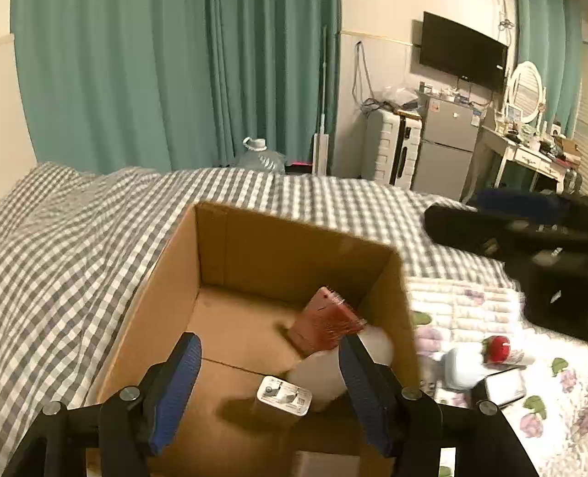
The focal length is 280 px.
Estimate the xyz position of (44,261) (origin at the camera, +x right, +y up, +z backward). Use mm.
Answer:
(-299, -19, -240)

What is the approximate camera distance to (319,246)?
0.798ft

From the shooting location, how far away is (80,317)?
23.2 centimetres

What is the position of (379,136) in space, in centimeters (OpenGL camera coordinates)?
(53.0, 62.9, -159.1)

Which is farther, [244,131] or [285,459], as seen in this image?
[244,131]

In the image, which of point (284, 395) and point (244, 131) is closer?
point (284, 395)

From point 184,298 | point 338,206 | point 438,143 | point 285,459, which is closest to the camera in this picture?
point 285,459

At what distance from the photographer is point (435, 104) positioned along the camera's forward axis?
1431 mm

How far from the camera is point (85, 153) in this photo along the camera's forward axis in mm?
814

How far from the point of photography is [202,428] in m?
0.188

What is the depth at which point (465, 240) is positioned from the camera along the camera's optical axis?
95mm

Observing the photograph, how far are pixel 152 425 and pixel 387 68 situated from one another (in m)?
2.167

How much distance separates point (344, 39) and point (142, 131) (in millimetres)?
1474

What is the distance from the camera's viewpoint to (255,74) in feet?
6.025

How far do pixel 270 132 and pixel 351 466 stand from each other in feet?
7.180

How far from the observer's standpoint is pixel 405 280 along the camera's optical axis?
209mm

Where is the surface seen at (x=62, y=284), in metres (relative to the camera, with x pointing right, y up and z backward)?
(-0.256, -0.045, -0.232)

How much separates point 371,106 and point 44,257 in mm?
1968

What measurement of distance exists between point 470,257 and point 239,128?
2.053m

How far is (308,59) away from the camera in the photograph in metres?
1.747

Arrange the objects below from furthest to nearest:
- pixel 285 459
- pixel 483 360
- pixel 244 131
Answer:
pixel 244 131, pixel 483 360, pixel 285 459

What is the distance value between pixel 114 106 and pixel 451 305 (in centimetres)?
125.8
